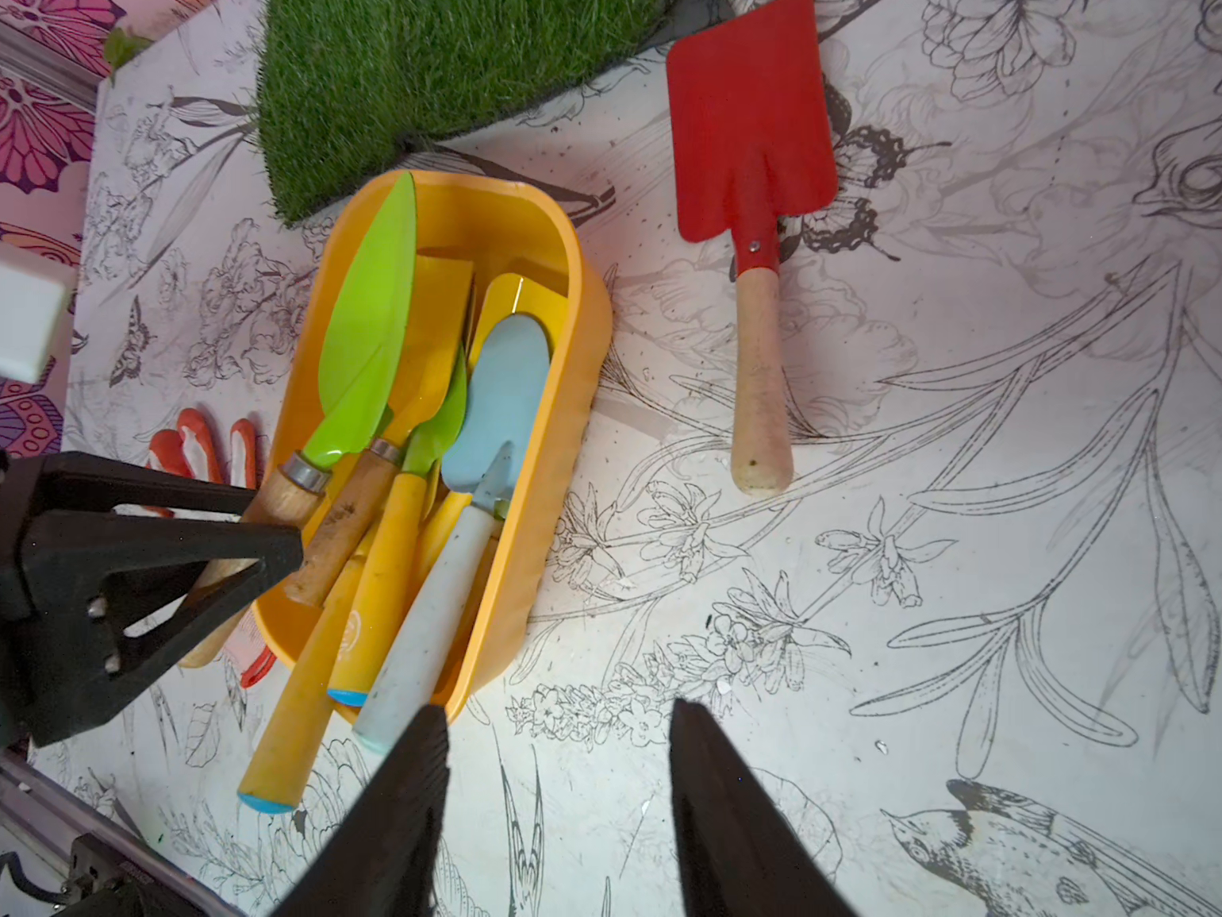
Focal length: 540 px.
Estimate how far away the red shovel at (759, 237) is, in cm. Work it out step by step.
Physical span: about 20.0 cm
Endpoints: (744, 16), (778, 492)
Apparent span = sqrt((778 - 744)^2 + (492 - 16)^2) = 477 px
Distance = focal length * physical span / apparent span = 540 * 20.0 / 477 = 22.6 cm
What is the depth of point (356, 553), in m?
0.274
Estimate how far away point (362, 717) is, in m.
0.215
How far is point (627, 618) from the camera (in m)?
0.259
